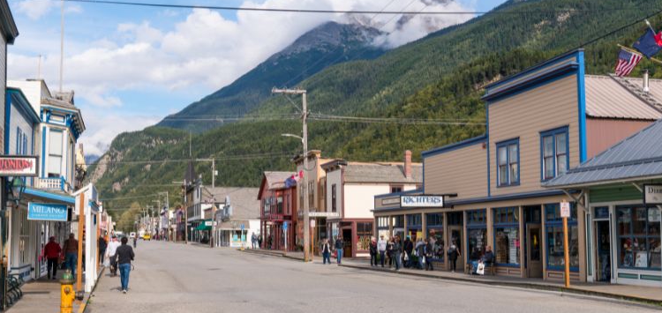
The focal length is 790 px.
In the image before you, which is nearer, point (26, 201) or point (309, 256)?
point (26, 201)

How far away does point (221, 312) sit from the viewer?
59.4ft

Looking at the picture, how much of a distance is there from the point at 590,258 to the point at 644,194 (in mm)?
5957

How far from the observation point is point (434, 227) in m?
39.0

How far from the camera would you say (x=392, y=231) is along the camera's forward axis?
145 ft

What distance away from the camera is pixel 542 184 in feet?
90.2

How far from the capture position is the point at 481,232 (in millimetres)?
34375

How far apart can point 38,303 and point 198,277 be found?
12.2 meters

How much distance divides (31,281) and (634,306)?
20750 millimetres

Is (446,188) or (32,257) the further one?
(446,188)

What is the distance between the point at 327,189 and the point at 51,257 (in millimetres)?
32049

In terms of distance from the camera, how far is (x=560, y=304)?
19339 millimetres

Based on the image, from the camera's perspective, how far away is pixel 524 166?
100 feet

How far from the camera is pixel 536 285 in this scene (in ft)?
83.5

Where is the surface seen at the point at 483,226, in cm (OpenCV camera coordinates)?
(658, 301, 3394)

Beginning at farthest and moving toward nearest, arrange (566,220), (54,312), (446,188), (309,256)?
(309,256), (446,188), (566,220), (54,312)

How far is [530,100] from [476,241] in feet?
24.9

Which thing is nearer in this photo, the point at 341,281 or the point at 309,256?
the point at 341,281

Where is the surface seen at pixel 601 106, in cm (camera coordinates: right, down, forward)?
(948, -176, 2755)

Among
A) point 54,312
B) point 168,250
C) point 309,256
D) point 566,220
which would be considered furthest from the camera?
point 168,250

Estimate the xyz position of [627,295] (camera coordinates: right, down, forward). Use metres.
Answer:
(7.85, 3.70, 20.81)

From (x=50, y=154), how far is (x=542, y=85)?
20.5m

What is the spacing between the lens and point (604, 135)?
27156 mm
